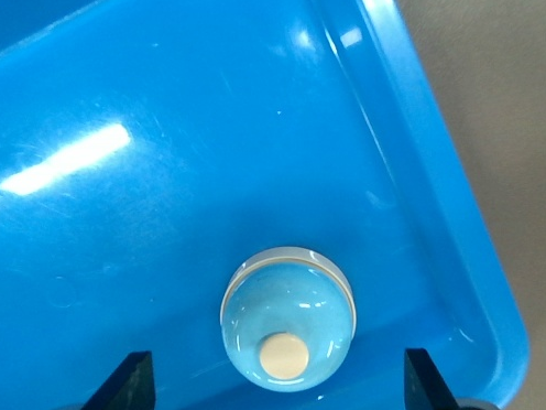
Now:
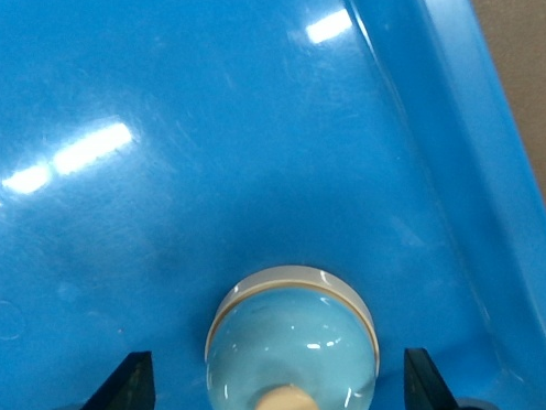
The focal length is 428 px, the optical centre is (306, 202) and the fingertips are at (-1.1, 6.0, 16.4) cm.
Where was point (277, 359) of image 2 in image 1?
[276, 314]
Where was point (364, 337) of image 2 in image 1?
[344, 300]
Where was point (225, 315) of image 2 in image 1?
[235, 286]
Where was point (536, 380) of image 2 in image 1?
[477, 339]
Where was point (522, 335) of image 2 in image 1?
[465, 302]
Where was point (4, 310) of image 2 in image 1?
[61, 284]
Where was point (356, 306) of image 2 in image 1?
[337, 277]
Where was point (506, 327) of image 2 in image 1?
[454, 295]
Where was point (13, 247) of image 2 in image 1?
[68, 234]
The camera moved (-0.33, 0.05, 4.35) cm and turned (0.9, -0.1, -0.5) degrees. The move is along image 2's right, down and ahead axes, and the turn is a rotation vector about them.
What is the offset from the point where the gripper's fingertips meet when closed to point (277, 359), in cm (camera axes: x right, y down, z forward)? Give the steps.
In image 1: (276, 314)
Lens distortion: small
Corrected for the turn = (276, 314) rotated by (-0.9, 0.1, 0.5) degrees = (276, 321)
Shift in y = 321 - 359 = -38 px
Pixels from centre = 321 - 202 = 119 px
Depth = (focal length * move down - pixels from centre * move ahead) / shift = (428 * 0.05 - 119 * 4.35) / (-38) = (21.4 - 517.65) / (-38) = -496.25 / (-38) = 13.1 cm
Right of the camera = (x - centre x) * depth / focal length = (277 - 306) * 13.1 / 428 = -0.9 cm
Down from the camera = (y - centre y) * depth / focal length = (359 - 202) * 13.1 / 428 = 4.8 cm
From the fingertips = (right, down, depth) - fingertips = (-0.9, 4.8, 13.1) - (-1.1, 6.0, 16.4) = (0.2, -1.2, -3.3) cm
If I closed now, would that point be between the fingertips? maybe
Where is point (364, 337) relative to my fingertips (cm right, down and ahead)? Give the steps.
In image 1: (344, 300)
Lens distortion: small
Corrected for the turn = (344, 300) rotated by (-0.9, 0.1, 0.5) degrees = (344, 307)
Shift in y = 307 - 337 = -30 px
Pixels from centre = 307 - 202 = 105 px
Depth = (focal length * move down - pixels from centre * move ahead) / shift = (428 * 0.05 - 105 * 4.35) / (-30) = (21.4 - 456.75) / (-30) = -435.35 / (-30) = 14.5 cm
Right of the camera = (x - centre x) * depth / focal length = (364 - 306) * 14.5 / 428 = 2.0 cm
Down from the camera = (y - centre y) * depth / focal length = (337 - 202) * 14.5 / 428 = 4.6 cm
From the fingertips = (right, down, depth) - fingertips = (2.0, 4.6, 14.5) - (-1.1, 6.0, 16.4) = (3.1, -1.4, -1.9) cm
If I closed now, would that point be between the fingertips? maybe
